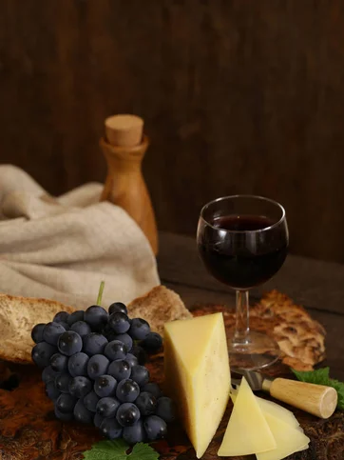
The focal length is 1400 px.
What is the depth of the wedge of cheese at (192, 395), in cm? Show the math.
Edge pixels: (183, 319), (199, 458)
Actual size ≈ 10.8 cm
Apparent size = √((199 − 183)² + (458 − 319)²) = 140 px
Depth = focal length × actual size ÷ apparent size = 1400 × 10.8 ÷ 140 = 108.0 cm
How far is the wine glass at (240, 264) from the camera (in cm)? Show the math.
Edge pixels: (242, 195), (242, 369)
Actual size ≈ 14.7 cm
Apparent size = 369 − 195 = 174 px
Depth = focal length × actual size ÷ apparent size = 1400 × 14.7 ÷ 174 = 118.3 cm
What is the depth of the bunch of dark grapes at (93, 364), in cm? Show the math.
Edge pixels: (32, 341), (162, 341)
Actual size ≈ 9.9 cm
Apparent size = 162 − 32 = 130 px
Depth = focal length × actual size ÷ apparent size = 1400 × 9.9 ÷ 130 = 106.6 cm
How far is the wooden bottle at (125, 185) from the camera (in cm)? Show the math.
Edge pixels: (140, 117), (154, 254)
Actual size ≈ 13.3 cm
Apparent size = √((154 − 140)² + (254 − 117)²) = 138 px
Depth = focal length × actual size ÷ apparent size = 1400 × 13.3 ÷ 138 = 134.9 cm
